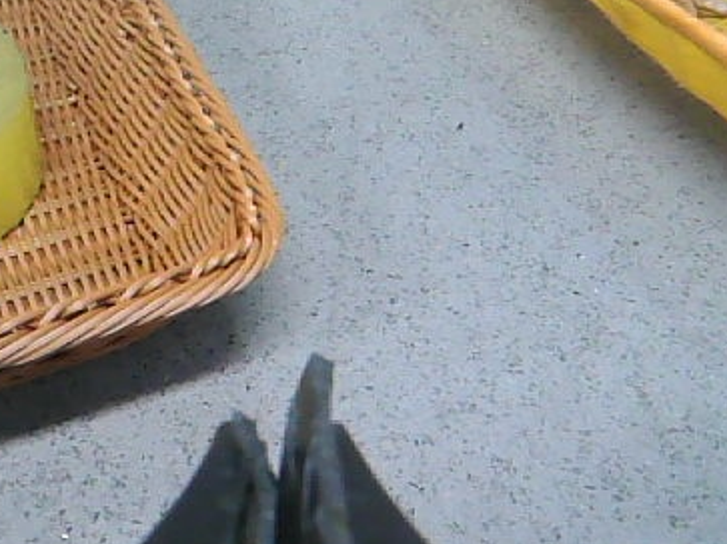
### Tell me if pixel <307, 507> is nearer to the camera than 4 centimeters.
No.

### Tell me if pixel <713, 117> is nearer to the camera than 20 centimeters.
No.

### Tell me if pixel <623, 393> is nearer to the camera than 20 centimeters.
No.

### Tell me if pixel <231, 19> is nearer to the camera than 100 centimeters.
Yes.

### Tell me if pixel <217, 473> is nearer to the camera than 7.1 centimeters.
No.

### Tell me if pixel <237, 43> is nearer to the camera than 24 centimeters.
No.

